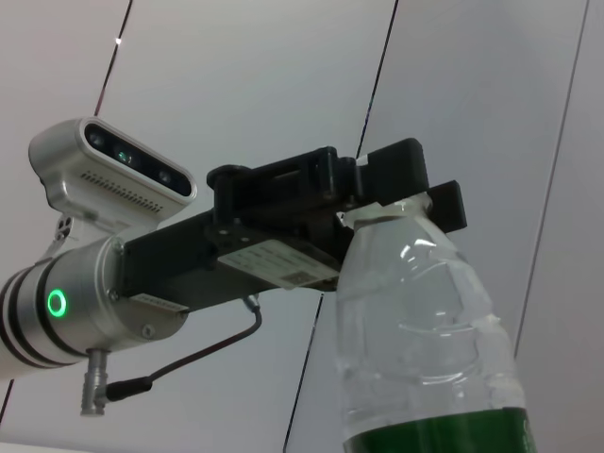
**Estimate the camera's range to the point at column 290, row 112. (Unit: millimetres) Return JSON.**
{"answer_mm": 899}

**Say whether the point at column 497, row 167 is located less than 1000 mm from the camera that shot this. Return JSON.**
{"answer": true}

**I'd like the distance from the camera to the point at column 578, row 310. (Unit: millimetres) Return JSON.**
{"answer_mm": 522}

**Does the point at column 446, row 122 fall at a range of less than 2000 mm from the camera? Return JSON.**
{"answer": true}

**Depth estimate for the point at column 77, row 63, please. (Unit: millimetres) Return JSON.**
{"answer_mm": 770}

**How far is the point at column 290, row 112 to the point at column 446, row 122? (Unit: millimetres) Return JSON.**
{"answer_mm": 254}

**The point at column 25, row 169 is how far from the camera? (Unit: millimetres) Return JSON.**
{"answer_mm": 743}

